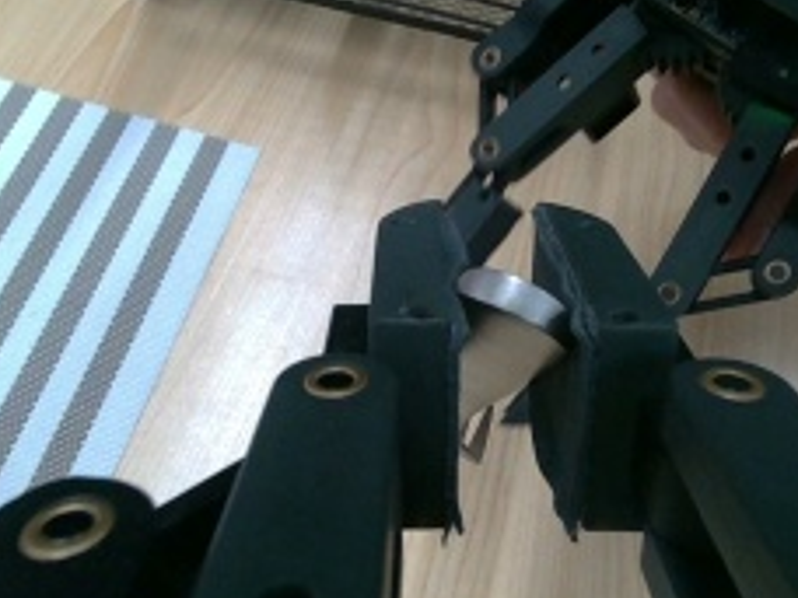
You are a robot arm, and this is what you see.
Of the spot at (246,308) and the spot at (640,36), the spot at (640,36) is higher.
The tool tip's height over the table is 179 mm.
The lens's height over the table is 278 mm.
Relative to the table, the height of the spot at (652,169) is 0 mm.
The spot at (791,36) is 162 mm above the table.
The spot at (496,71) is 130 mm above the table.
